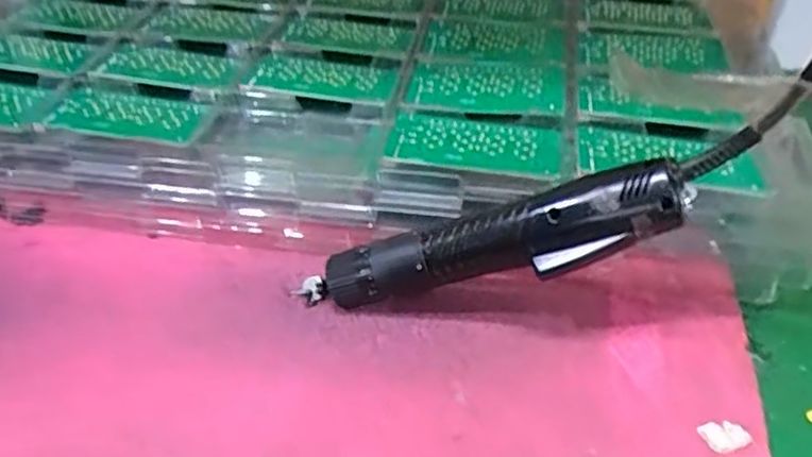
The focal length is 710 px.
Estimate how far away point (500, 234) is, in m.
0.369
